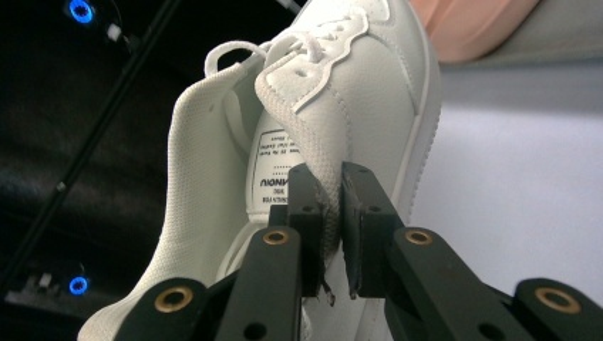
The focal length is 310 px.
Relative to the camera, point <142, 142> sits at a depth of 1.173 m.
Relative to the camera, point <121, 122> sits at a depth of 1.124 m.
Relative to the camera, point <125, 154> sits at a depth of 1.152 m.
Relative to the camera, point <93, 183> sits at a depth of 1.126 m.
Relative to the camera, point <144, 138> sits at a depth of 1.172 m.
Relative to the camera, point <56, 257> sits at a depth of 1.150 m.
